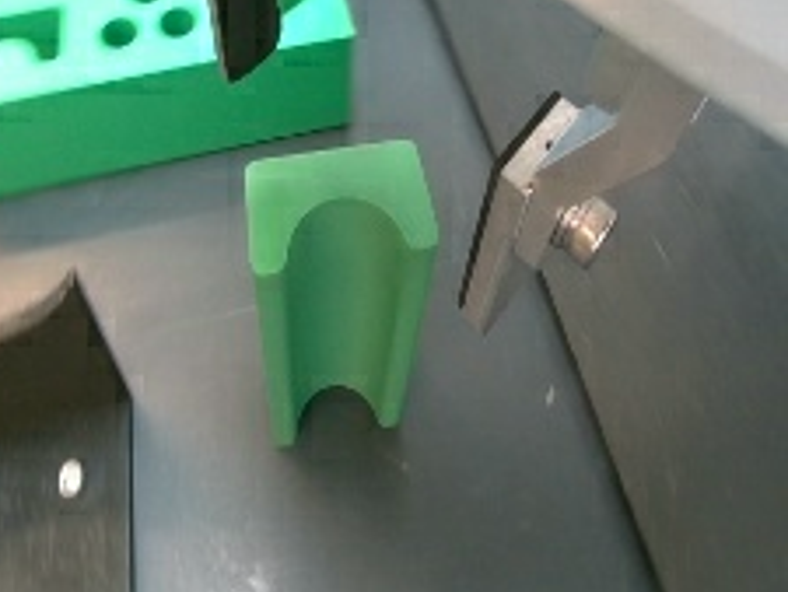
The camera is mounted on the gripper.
Prompt: Length of the small green arch-notched block at (344,243) (longest side)? Roughly is fine. Say it as you would aloud.
Response: four inches

Prompt: How about the small green arch-notched block at (344,243), does it exceed 5 inches across?
Response: no

